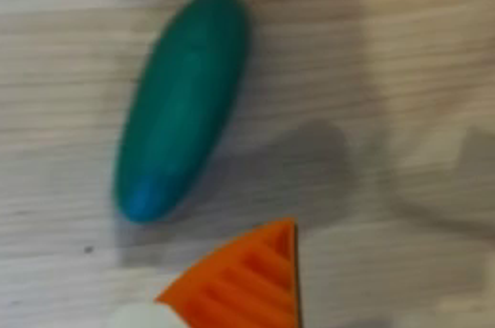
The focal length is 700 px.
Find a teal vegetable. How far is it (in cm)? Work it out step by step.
Location: (180, 105)
Edges: (136, 91), (227, 121)
Span in the image = √((227 − 136)² + (121 − 91)²) = 96 px
True span ≈ 3.2 cm
Distance = focal length × true span ÷ span in the image = 700 × 3.2 ÷ 96 = 23.3 cm
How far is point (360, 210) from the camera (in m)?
0.278
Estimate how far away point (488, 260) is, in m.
0.293
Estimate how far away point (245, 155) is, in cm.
26.4
